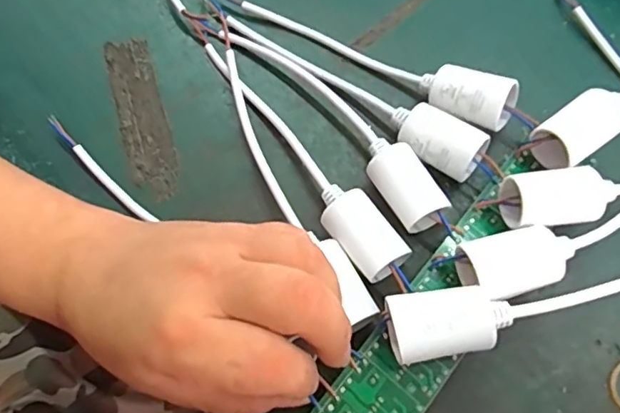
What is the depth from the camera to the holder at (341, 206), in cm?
32.3
